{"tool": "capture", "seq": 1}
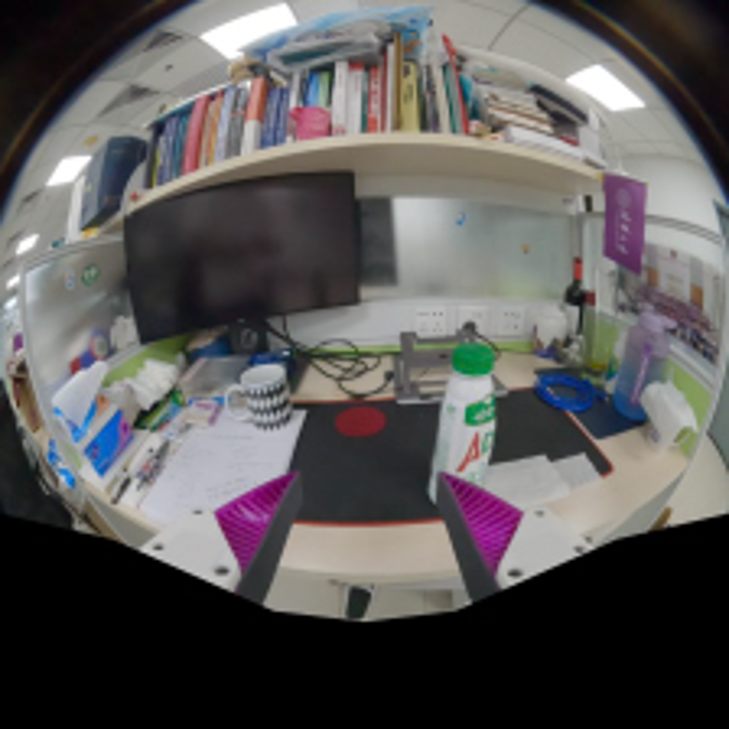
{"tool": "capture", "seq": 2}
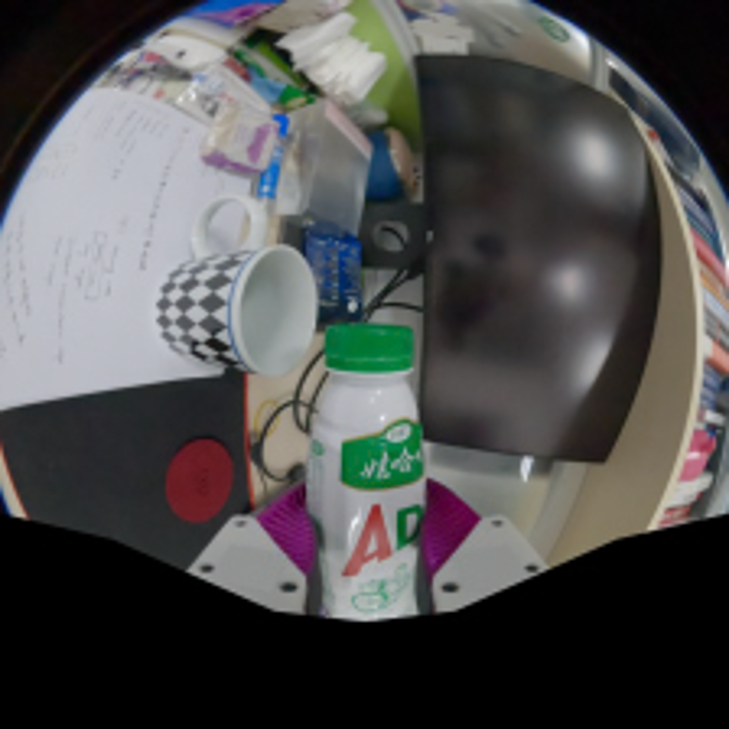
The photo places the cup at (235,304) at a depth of 0.118 meters.
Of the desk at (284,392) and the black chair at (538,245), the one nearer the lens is the black chair.
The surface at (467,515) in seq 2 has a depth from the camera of 0.094 meters.
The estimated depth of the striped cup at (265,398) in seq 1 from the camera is 0.432 meters.
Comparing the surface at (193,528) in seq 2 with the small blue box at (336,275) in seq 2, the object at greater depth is the small blue box at (336,275) in seq 2.
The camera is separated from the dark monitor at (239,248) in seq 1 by 0.536 meters.
